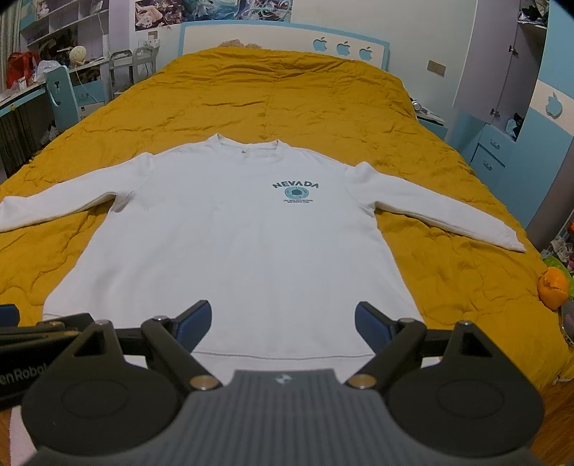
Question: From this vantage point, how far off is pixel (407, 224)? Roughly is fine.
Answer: 465 millimetres

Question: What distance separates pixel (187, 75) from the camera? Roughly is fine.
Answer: 1318 millimetres

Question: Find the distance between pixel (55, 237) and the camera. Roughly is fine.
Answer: 347 millimetres

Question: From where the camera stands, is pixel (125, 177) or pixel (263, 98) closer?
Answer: Pixel (125, 177)

